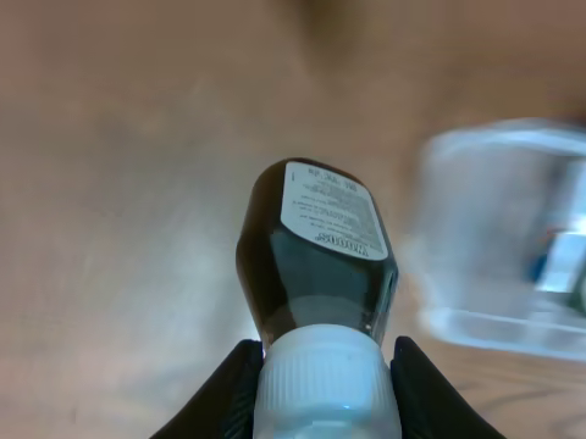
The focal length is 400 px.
Input: I need to know which of the white cap and the surface at (230, 44) is farther from the camera.
Output: the surface at (230, 44)
Input: Find the dark bottle. Give the pixel, then the depth in mm.
Output: (319, 249), 102 millimetres
Input: Checking: how far is the surface at (480, 22) from my camera right now?
Output: about 294 millimetres
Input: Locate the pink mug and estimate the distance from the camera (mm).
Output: not in this picture
